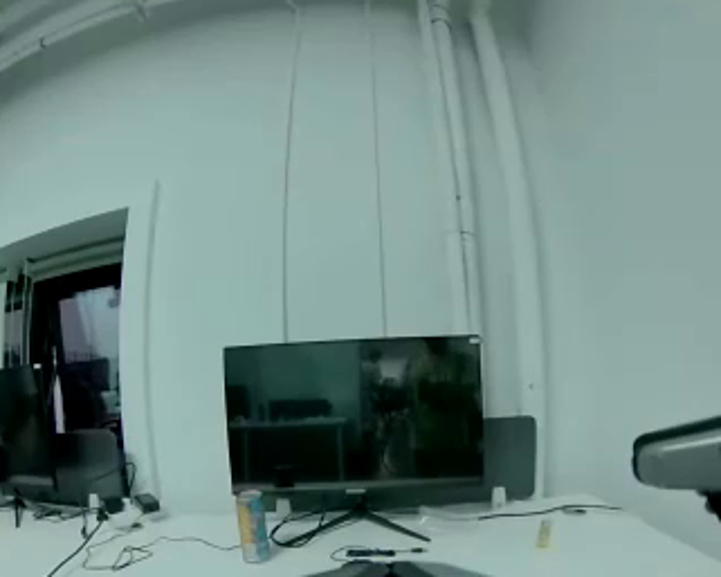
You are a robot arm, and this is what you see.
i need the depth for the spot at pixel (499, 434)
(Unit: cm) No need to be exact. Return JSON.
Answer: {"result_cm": 79}
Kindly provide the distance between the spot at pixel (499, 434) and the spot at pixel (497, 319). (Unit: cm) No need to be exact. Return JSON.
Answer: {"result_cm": 35}
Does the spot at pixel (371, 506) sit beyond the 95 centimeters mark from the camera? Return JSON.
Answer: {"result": false}
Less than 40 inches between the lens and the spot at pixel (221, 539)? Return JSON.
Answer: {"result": true}
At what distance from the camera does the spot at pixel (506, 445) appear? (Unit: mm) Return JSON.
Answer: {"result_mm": 782}
